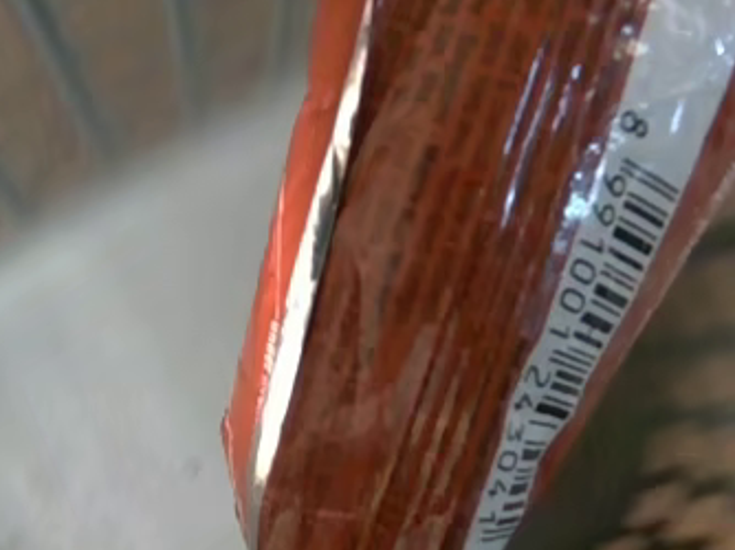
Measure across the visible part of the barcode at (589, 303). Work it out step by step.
Real size ≈ 3.6 cm
Edges: (482, 541), (649, 170)
Apparent size = √((649 - 482)² + (541 - 170)²) = 407 px
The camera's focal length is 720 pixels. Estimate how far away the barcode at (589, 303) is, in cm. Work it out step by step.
Distance from the camera = focal length × real size / apparent size = 720 × 3.6 / 407 = 6.4 cm
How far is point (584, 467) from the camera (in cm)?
29.6
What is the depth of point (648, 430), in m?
0.29
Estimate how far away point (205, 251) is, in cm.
28.8
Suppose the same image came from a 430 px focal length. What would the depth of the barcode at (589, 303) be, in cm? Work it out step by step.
Distance from the camera = focal length × real size / apparent size = 430 × 3.6 / 407 = 3.8 cm
